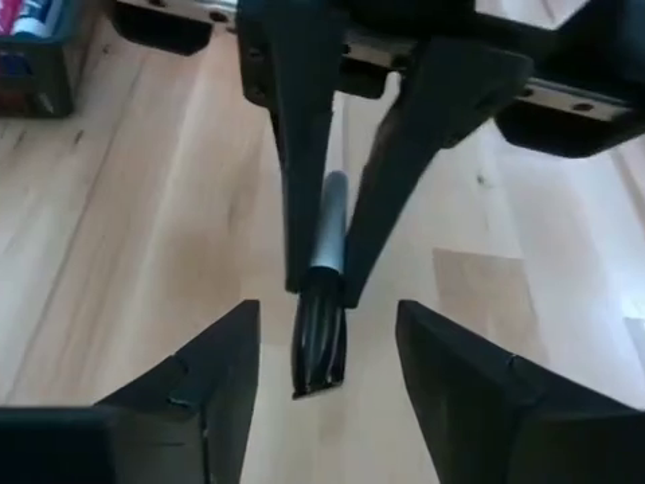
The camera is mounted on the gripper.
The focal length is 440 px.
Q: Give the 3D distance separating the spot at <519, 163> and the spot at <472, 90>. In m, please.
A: About 0.162 m.
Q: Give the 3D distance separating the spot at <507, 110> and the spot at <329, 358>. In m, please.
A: About 0.119 m.
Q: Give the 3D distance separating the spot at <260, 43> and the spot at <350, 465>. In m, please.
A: About 0.141 m.
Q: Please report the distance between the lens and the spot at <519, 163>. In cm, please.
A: About 25.9 cm.
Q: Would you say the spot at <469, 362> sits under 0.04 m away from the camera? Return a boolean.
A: False
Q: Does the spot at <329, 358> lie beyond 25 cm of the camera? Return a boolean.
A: False
